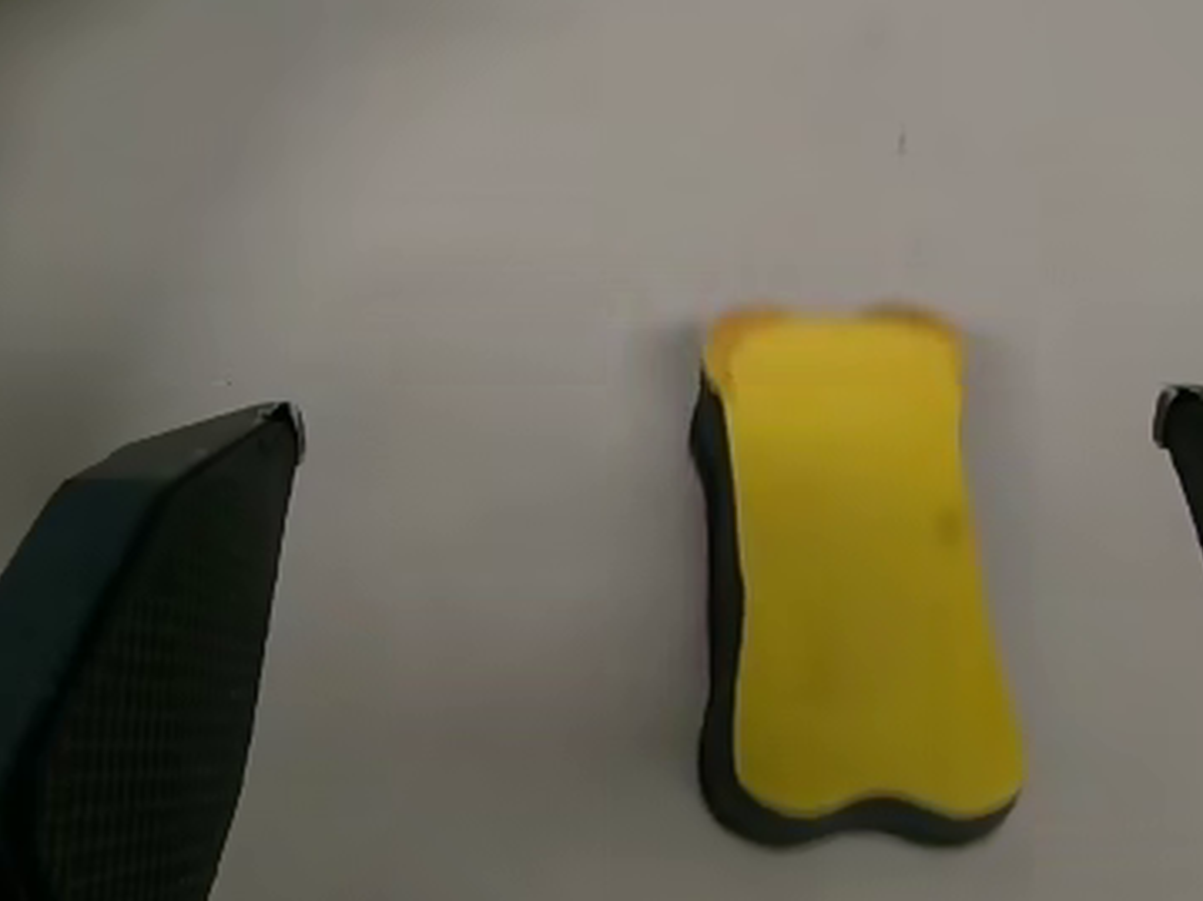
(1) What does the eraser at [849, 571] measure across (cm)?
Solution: 3.7
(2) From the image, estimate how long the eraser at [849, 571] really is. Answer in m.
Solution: 0.071
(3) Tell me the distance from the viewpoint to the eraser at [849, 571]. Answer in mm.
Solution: 179
